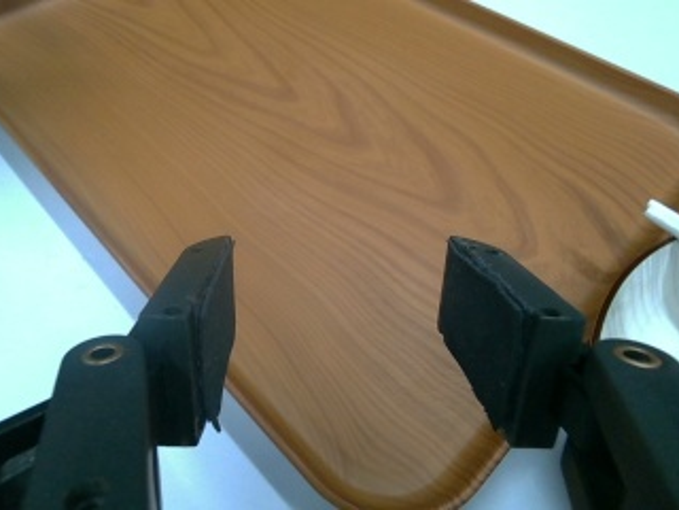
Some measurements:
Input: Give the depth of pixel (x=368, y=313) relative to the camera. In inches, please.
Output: 7.0 inches.
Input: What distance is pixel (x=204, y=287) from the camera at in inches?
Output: Somewhere near 3.0 inches.
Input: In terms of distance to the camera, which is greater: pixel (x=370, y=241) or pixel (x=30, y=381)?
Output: pixel (x=370, y=241)
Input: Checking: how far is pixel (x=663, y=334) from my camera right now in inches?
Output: Its depth is about 6.8 inches.
